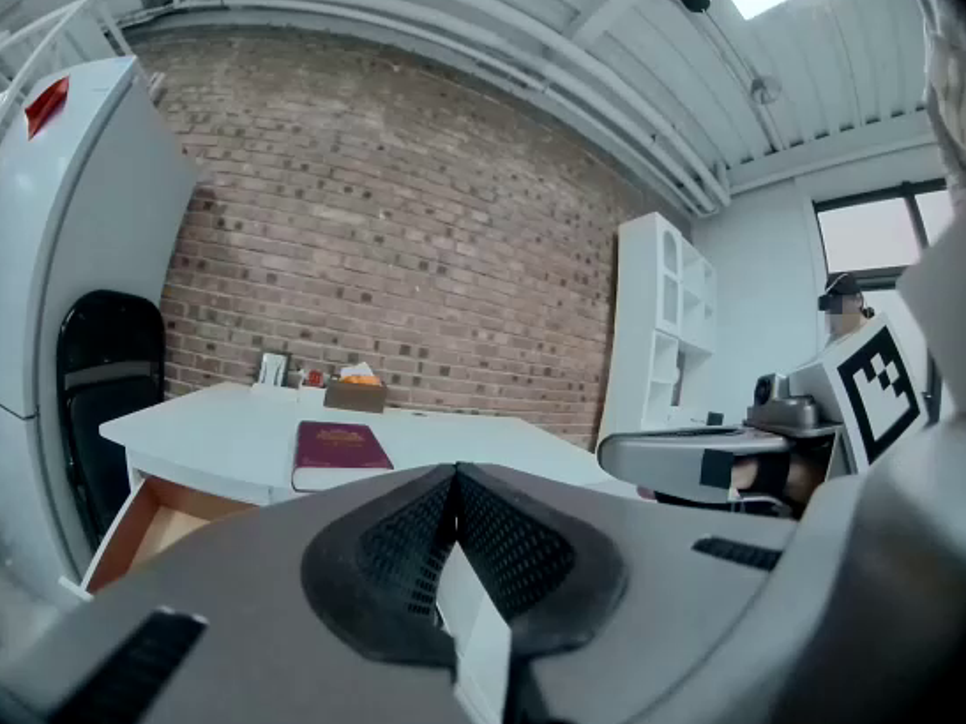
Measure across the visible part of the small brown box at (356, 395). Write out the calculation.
Physical size ≈ 19.4 cm
Edge pixels: (325, 392), (383, 399)
Apparent size = √((383 − 325)² + (399 − 392)²) = 58 px
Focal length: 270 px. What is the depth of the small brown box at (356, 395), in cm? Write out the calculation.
Depth = focal length × physical size ÷ apparent size = 270 × 19.4 ÷ 58 = 90.3 cm
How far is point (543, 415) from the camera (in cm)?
126.2
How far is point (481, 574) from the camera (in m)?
0.080
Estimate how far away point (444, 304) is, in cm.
110.0
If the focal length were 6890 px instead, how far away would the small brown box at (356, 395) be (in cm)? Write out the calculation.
Depth = focal length × physical size ÷ apparent size = 6890 × 19.4 ÷ 58 = 2304.6 cm
